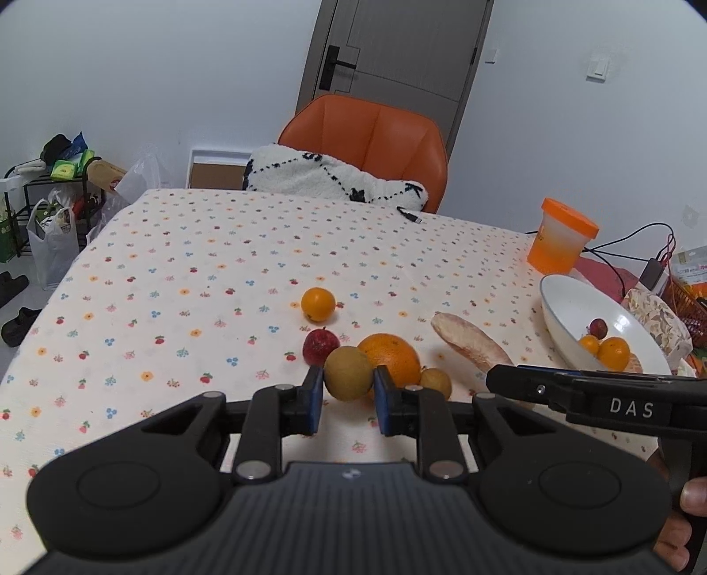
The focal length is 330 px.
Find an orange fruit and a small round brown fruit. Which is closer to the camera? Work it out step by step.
Orange fruit: pixel (317, 302), depth ≈ 23.8 cm
Small round brown fruit: pixel (347, 366), depth ≈ 15.0 cm
Compare the depths: 15.0 < 23.8
Closer to the camera: small round brown fruit
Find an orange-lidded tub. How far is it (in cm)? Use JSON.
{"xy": [565, 230], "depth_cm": 40.5}
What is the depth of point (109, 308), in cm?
19.9
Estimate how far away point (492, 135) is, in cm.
137.3
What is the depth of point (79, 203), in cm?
116.4
